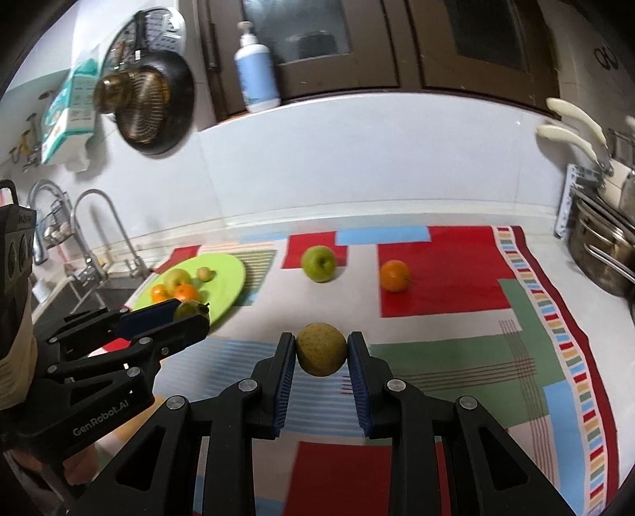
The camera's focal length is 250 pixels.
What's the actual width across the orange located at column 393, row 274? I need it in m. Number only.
0.038

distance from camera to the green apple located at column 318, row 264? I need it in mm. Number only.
326

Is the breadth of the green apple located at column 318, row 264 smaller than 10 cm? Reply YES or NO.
YES

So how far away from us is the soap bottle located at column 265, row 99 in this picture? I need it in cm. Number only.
33.0

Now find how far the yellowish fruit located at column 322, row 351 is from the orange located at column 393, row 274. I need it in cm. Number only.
20.4

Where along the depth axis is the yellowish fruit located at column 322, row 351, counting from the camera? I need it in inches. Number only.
4.3

